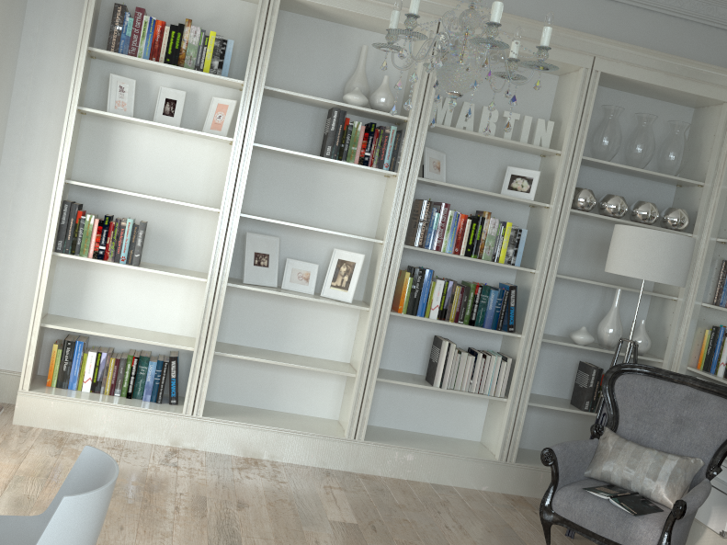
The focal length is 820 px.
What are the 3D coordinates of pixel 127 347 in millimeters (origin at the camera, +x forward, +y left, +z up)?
(4913, 1442, -460)

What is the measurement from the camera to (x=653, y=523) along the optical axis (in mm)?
3778

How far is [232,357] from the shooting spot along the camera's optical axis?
4.71 meters

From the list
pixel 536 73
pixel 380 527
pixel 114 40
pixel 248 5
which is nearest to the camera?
pixel 380 527

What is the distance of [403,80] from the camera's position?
16.7ft

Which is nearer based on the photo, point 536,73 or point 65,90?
point 65,90

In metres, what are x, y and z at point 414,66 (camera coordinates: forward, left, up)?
(4.96, -0.30, 1.25)

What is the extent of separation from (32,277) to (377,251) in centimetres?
207

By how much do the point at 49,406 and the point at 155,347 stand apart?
0.73m

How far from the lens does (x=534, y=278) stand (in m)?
5.03

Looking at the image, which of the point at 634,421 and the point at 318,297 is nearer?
the point at 634,421

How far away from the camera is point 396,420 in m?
5.31

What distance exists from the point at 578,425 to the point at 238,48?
331cm

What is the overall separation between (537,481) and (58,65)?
12.5ft

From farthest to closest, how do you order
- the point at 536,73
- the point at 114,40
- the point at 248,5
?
the point at 536,73 > the point at 248,5 > the point at 114,40

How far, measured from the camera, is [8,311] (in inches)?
187

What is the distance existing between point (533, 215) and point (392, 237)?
3.44 ft

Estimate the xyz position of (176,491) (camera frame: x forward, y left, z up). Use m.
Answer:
(4.00, 0.92, -1.08)

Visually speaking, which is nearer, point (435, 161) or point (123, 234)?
point (123, 234)

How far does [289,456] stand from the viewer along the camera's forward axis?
479 centimetres

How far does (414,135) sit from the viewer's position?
4741 mm

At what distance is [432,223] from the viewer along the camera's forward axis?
4912mm

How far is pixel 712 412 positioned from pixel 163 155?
3317 millimetres
